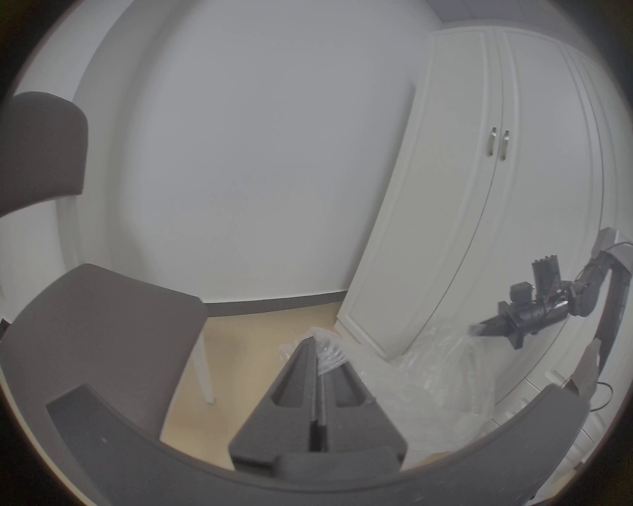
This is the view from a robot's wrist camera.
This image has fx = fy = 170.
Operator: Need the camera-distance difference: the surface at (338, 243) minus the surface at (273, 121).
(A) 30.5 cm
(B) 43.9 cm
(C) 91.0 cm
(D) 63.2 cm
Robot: B
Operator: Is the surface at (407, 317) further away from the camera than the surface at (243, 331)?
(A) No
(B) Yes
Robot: A
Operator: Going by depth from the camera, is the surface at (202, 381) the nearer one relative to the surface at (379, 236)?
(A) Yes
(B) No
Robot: A
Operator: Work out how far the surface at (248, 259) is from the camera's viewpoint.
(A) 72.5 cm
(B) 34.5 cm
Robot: A
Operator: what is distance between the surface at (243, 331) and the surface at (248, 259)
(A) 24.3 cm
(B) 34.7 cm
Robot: B
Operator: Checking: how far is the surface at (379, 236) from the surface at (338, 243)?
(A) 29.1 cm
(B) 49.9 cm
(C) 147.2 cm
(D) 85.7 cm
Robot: A
